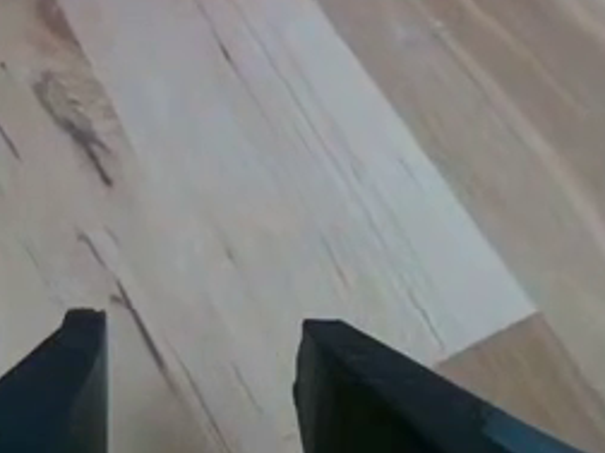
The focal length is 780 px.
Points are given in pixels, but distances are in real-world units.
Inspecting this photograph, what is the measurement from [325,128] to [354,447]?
7.0cm

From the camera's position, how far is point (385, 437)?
0.08 m

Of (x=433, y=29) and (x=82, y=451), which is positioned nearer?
(x=82, y=451)

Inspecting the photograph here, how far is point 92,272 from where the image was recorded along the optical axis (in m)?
0.14

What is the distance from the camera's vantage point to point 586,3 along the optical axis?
148mm

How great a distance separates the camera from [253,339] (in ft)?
0.43

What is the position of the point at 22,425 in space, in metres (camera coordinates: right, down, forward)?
(-0.026, 0.018, 0.068)

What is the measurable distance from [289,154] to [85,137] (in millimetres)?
40

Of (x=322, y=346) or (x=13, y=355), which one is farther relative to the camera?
(x=13, y=355)

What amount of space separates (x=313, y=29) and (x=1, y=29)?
0.07m

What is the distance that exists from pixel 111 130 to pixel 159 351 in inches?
1.75

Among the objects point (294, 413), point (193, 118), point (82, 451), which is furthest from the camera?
point (193, 118)

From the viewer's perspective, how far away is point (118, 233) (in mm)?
139

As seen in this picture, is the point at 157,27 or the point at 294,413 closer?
the point at 294,413

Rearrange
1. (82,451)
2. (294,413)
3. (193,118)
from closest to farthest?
(82,451)
(294,413)
(193,118)

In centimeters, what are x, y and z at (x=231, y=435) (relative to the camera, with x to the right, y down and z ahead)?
(-1.2, 3.3, 12.5)

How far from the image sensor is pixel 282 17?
0.500 feet

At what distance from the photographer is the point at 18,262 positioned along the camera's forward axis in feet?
0.45

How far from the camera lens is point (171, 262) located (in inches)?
5.35

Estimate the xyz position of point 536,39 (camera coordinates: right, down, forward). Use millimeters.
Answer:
(39, -33, 146)

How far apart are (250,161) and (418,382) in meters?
0.07

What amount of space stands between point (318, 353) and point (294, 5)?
0.08 m

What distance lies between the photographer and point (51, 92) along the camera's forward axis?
0.15m
